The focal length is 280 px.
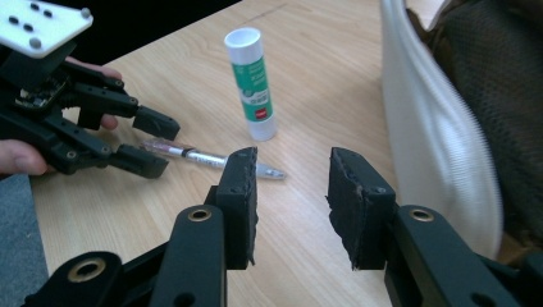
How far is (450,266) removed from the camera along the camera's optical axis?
54 millimetres

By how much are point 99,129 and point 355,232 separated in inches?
12.14

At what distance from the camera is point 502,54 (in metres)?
0.167

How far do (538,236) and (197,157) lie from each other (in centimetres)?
22.3

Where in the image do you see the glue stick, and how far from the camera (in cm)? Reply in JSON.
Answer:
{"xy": [252, 82], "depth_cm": 20.7}

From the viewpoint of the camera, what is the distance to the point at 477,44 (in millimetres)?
186

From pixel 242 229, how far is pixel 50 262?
0.707 feet

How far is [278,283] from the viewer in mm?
177

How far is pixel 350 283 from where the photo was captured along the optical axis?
17.2cm

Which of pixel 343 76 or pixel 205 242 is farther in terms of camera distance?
pixel 343 76

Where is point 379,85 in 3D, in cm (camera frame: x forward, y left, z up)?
(28.5, -11.2, 7.0)

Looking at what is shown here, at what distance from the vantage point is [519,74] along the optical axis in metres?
0.156

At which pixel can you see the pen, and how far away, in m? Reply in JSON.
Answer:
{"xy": [211, 157], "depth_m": 0.242}

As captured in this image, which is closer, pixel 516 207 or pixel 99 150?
pixel 516 207

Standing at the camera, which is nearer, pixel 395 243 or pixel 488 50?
pixel 395 243

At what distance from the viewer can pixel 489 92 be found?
0.165 m

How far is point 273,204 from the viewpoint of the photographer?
0.214m

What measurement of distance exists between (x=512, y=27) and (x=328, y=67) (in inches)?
6.65

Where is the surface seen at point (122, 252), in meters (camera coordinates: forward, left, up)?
(0.206, 0.110, -0.074)
